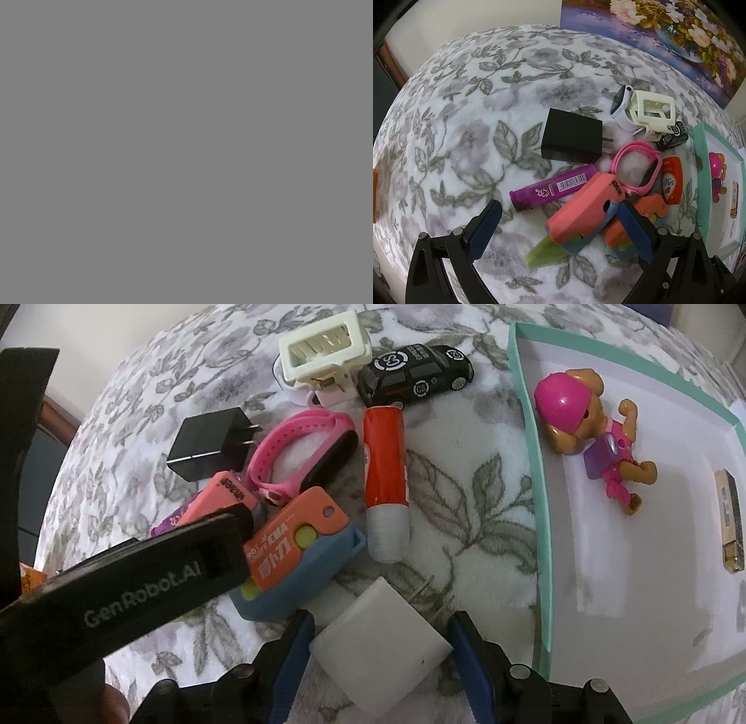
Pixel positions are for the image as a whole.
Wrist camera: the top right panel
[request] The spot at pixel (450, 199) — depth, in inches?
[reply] 4.8 in.
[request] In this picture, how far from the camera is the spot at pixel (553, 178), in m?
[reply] 0.124 m.
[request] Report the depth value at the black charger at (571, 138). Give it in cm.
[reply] 11.7 cm.
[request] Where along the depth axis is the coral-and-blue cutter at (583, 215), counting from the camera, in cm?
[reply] 10.0 cm.
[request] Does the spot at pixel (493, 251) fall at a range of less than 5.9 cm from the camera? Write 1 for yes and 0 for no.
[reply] 0
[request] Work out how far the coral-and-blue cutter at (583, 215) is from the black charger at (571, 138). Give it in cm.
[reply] 6.2 cm.
